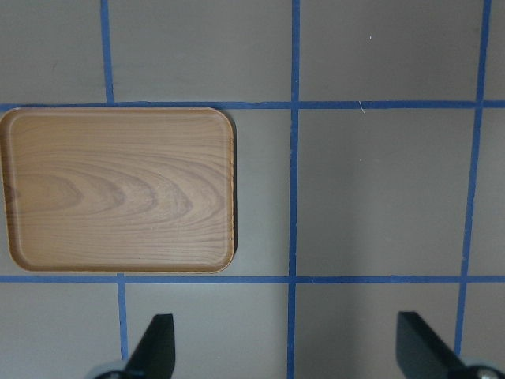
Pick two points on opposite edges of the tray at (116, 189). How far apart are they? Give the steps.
Physical span ~ 22.3 cm
Edges: (117, 108), (117, 271)
Span in the image = 271 - 108 = 163 px
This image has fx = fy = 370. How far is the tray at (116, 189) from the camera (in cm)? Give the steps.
Distance = focal length * physical span / span in the image = 370 * 22.3 / 163 = 50.6 cm
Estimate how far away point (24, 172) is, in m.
0.49
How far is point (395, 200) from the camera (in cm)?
49.7
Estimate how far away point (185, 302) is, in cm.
51.9
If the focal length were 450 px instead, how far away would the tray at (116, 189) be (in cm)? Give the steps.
Distance = focal length * physical span / span in the image = 450 * 22.3 / 163 = 61.6 cm
